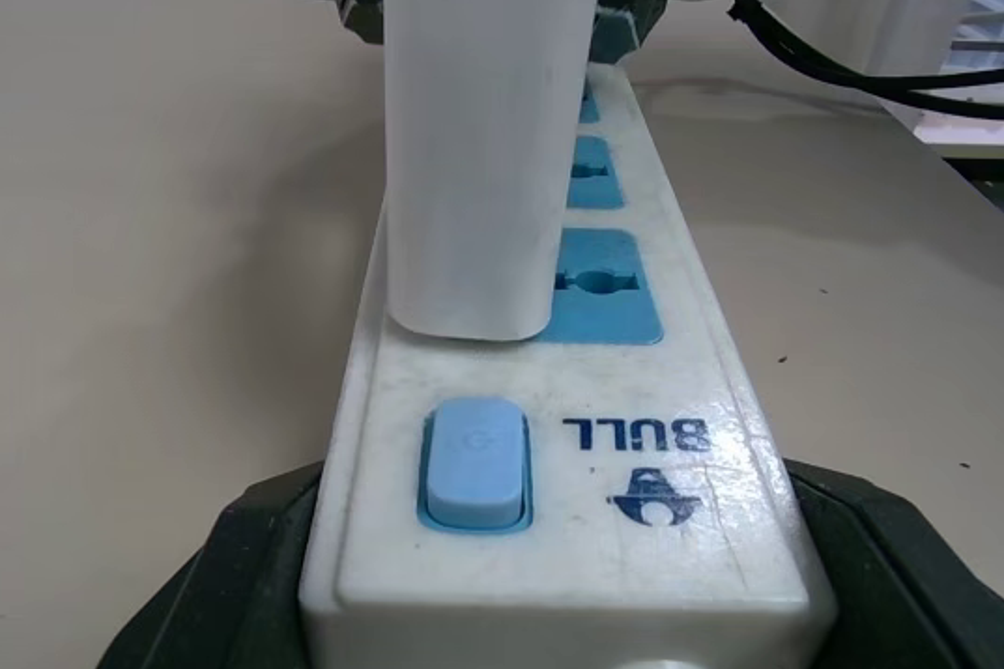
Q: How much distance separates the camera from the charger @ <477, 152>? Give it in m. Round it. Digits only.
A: 0.08
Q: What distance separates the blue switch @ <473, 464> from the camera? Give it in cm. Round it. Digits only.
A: 8
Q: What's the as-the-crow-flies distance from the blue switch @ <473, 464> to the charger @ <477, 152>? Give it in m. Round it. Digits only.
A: 0.04
